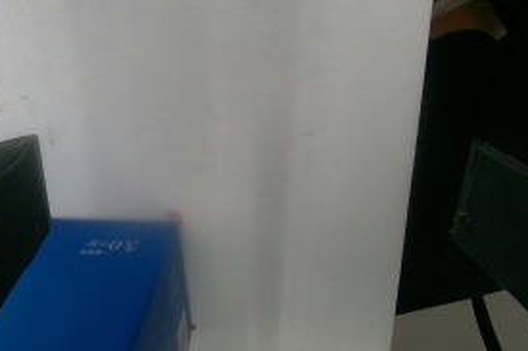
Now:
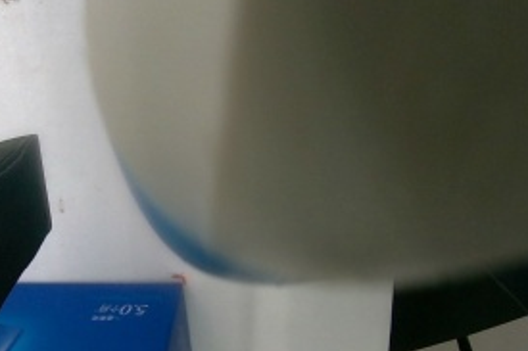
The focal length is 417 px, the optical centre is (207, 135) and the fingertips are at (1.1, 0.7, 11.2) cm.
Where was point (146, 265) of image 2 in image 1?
[140, 202]
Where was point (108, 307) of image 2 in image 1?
[97, 242]
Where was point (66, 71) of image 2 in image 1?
out of view
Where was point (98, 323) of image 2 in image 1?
[86, 257]
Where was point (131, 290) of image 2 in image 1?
[123, 227]
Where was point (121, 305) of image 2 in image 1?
[111, 241]
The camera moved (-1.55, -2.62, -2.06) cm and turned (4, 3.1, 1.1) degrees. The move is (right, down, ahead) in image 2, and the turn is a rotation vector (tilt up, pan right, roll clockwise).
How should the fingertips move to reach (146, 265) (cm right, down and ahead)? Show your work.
Match in image 1: (140, 202)
Lens distortion: small
With the camera's turn undone = (140, 202) rotated by (-4, -3.1, -1.1) degrees = (117, 235)
Parallax in y = 235 − 265 = -30 px
Pixels from centre = 235 − 135 = 100 px
Depth = (focal length × move down − pixels from centre × move ahead) ÷ parallax = (417 × (-2.62) − 100 × (-2.06)) ÷ (-30) = (-1092.54 − (-206)) ÷ (-30) = -886.54 ÷ (-30) = 29.6 cm
Right of the camera = (x − centre x) × depth ÷ focal length = (146 − 207) × 29.6 ÷ 417 = -4.3 cm
Down from the camera = (y − centre y) × depth ÷ focal length = (265 − 135) × 29.6 ÷ 417 = 9.2 cm
Offset = (right, down, depth) − fingertips = (-4.3, 9.2, 29.6) − (1.1, 0.7, 11.2) = (-5.4, 8.5, 18.4) cm
Would closing now pinch that exact spot? no
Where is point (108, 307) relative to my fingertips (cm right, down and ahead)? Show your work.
Match in image 1: (97, 242)
Lens distortion: small
With the camera's turn undone = (97, 242) rotated by (-4, -3.1, -1.1) degrees = (72, 278)
Parallax in x = 72 − 108 = -36 px
Pixels from centre = 72 − 207 = -135 px
Depth = (focal length × move right − pixels from centre × move ahead) ÷ parallax = (417 × (-1.55) − (-135) × (-2.06)) ÷ (-36) = (-646.35 − 278.1) ÷ (-36) = -924.45 ÷ (-36) = 25.7 cm
Right of the camera = (x − centre x) × depth ÷ focal length = (108 − 207) × 25.7 ÷ 417 = -6.1 cm
Down from the camera = (y − centre y) × depth ÷ focal length = (307 − 135) × 25.7 ÷ 417 = 10.6 cm
Offset = (right, down, depth) − fingertips = (-6.1, 10.6, 25.7) − (1.1, 0.7, 11.2) = (-7.2, 9.9, 14.5) cm
Would closing now pinch that exact spot? no
